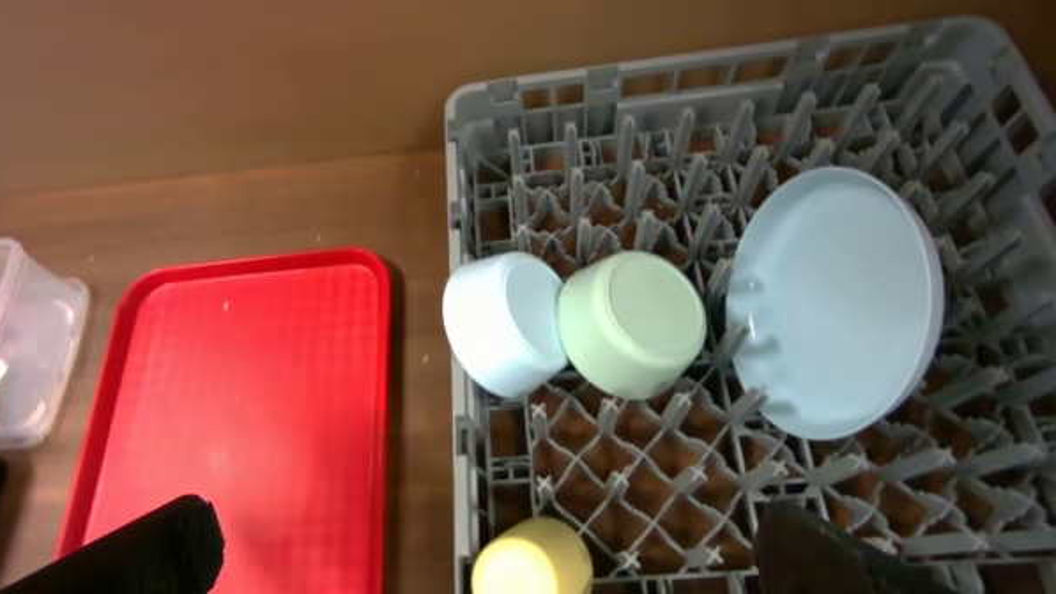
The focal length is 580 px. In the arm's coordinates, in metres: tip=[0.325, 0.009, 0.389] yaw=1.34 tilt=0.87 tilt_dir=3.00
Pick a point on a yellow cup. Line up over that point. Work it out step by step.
Yellow cup: pixel (531, 577)
Spot straight below the gripper: (534, 570)
Offset right in the image: about -0.002 m
Offset up in the image: about -0.004 m
Image right, in the arm's axes = (cos(yaw), sin(yaw)) = (cos(1.34), sin(1.34)) = (0.229, 0.973)
Image up, in the arm's axes = (-sin(yaw), cos(yaw)) = (-0.973, 0.229)
Move = offset right * image right + offset up * image up = -0.002 * (0.229, 0.973) + (-0.004) * (-0.973, 0.229) = (0.003, -0.003) m
Target = tip + move = (0.325, 0.009) + (0.003, -0.003) = (0.328, 0.006) m
Length of the move = sqrt(0.003^2 + (-0.003)^2) = 0.004 m
Lined up to begin with (within 0.02 m)? 0.004 < 0.02, so yes
